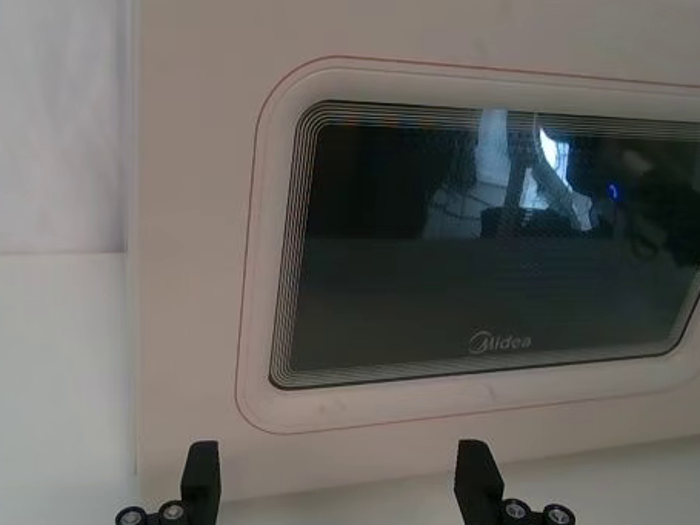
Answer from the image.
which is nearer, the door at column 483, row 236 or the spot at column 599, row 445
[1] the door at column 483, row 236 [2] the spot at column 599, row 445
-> 1
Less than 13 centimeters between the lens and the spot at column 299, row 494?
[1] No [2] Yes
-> 1
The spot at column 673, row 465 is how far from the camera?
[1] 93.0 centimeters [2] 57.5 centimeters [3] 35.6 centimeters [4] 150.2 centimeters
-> 3
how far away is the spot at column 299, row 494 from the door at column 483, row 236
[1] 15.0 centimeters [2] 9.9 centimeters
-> 1
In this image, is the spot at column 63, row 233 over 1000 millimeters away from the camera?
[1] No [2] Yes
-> 1
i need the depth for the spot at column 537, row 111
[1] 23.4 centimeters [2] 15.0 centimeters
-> 1
